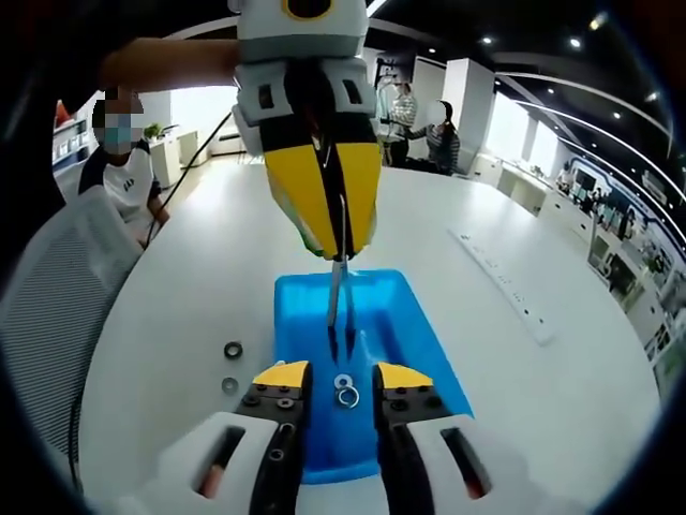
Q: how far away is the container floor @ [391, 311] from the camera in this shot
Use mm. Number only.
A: 226
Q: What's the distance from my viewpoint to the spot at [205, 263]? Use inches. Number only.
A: 10.8
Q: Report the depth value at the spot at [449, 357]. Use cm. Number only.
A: 20.2
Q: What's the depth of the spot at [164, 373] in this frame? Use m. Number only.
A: 0.145
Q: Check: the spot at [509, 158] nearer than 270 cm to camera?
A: no
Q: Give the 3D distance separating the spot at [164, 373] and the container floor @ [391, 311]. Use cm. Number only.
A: 24.1
